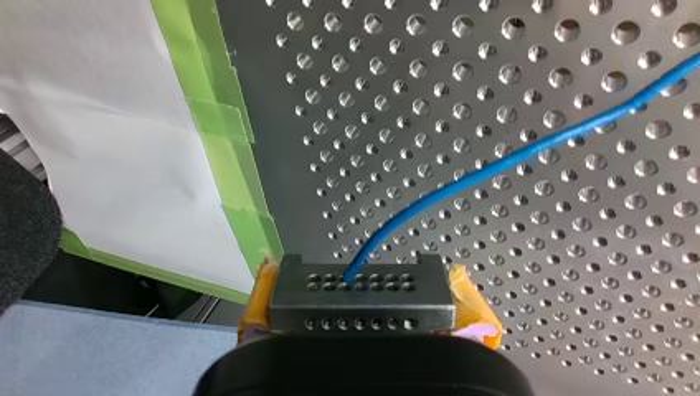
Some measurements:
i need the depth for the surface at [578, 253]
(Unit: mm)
269 mm
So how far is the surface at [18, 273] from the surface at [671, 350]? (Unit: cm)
55.4 cm
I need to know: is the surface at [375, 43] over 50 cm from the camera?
no
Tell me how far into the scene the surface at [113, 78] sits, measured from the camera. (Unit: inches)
13.0 in
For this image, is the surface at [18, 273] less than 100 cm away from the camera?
yes
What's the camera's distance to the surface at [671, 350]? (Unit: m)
0.289 m
